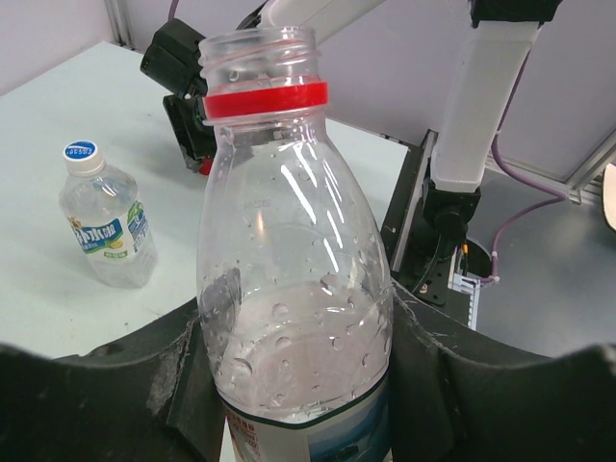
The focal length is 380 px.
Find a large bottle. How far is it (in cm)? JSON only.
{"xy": [294, 276], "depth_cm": 8.7}
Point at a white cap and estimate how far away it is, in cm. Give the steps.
Location: (82, 156)
Edges: (78, 140), (89, 175)
Apparent span = sqrt((89 - 78)^2 + (175 - 140)^2) = 37 px
Actual span ≈ 3.3 cm
Depth = focal length * actual span / apparent span = 380 * 3.3 / 37 = 33.9 cm
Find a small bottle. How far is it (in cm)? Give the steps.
Location: (101, 206)
Edges: (73, 231), (138, 199)
Apparent span = sqrt((138 - 73)^2 + (231 - 199)^2) = 72 px
Actual span ≈ 7.1 cm
Depth = focal length * actual span / apparent span = 380 * 7.1 / 72 = 37.5 cm
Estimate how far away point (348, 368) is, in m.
0.091
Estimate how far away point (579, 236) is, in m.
0.660
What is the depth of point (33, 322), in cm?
42.3
